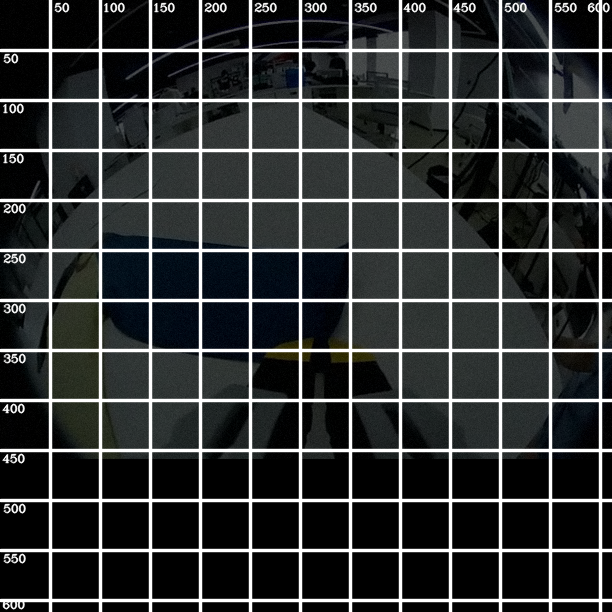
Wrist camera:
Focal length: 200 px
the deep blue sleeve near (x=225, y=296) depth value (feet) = 0.5
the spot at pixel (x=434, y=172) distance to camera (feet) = 4.0
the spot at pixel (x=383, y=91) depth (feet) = 6.0
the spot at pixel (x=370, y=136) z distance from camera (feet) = 7.3
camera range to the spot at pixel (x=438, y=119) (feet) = 9.0
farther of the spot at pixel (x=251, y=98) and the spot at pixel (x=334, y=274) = spot at pixel (x=251, y=98)
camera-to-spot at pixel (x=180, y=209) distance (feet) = 0.9
